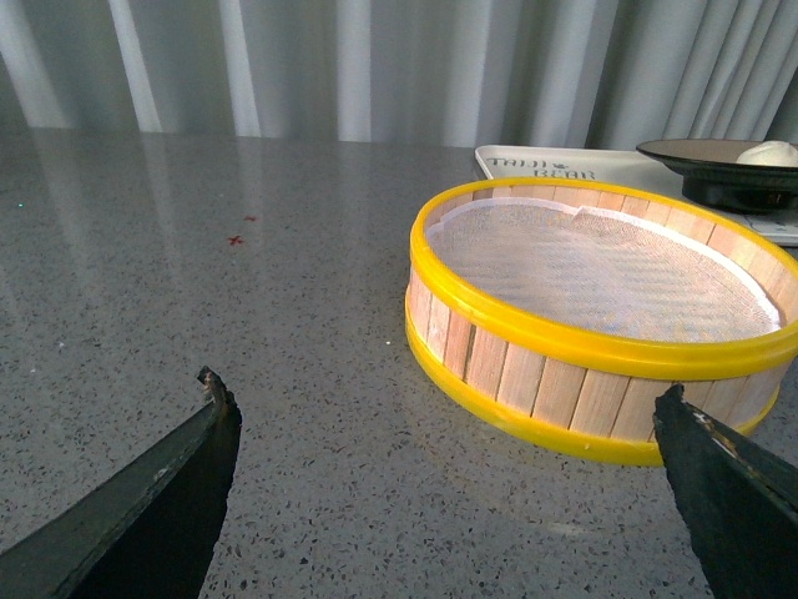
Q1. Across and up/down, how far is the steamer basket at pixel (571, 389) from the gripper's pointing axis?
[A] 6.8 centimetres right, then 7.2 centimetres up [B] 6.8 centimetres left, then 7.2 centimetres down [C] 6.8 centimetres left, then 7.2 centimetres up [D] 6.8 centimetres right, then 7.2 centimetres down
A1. D

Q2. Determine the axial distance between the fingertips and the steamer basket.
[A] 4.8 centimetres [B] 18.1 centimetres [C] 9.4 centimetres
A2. C

